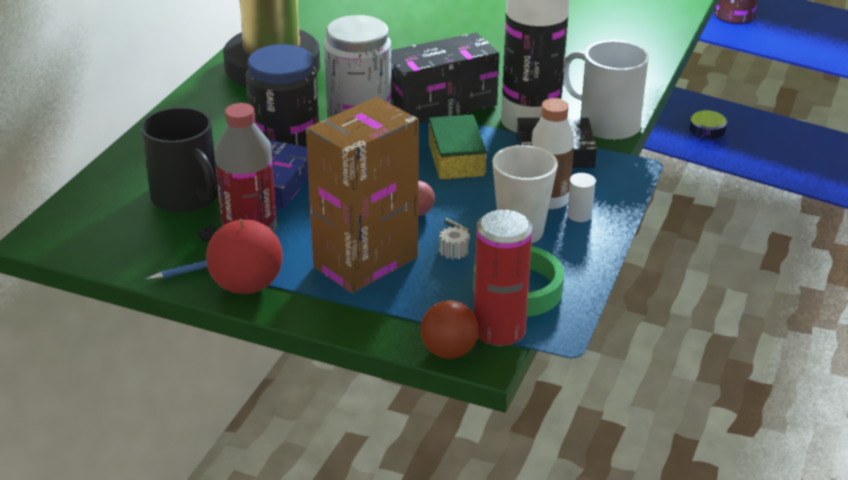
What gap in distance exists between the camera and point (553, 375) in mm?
2433

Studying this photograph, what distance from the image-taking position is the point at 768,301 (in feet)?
8.592

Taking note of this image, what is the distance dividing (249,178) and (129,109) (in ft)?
1.451

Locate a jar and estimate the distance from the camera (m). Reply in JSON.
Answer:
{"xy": [283, 92], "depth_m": 1.554}

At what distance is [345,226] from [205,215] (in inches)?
9.30

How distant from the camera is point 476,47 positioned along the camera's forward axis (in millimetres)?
1679

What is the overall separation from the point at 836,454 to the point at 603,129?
0.941m

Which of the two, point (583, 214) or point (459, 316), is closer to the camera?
point (459, 316)

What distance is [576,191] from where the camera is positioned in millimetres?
1477

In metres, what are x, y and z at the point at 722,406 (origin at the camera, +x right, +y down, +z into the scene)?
(0.536, 0.299, 2.368)

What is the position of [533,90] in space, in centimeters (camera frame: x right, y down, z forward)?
(13.4, -18.3, 161.8)

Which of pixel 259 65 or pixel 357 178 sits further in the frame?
pixel 259 65

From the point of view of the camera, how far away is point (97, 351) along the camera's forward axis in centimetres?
184.8

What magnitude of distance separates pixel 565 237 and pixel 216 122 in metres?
0.491

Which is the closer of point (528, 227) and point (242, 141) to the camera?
point (528, 227)

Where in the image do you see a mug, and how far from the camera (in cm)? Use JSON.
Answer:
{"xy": [181, 161], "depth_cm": 147.2}

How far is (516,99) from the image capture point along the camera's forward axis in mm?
1633

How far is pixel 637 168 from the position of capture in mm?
1591

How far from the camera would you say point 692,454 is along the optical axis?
2269 mm
